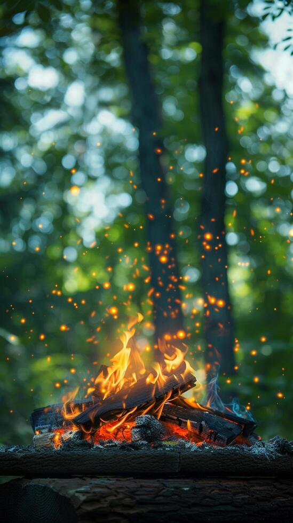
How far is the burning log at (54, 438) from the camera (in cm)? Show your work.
Endpoints: (32, 440), (82, 436)
True size ≈ 36.9 cm
Size in pixels = sqrt((82 - 32)^2 + (440 - 436)^2) = 50 px
Focal length ≈ 560 px
Distance from the camera = focal length * true size / size in pixels = 560 * 36.9 / 50 = 413.3 cm
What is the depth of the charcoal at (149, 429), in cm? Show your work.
Endpoints: (131, 429), (164, 429)
True size ≈ 23.9 cm
Size in pixels = 164 - 131 = 33 px
Distance from the camera = focal length * true size / size in pixels = 560 * 23.9 / 33 = 405.6 cm
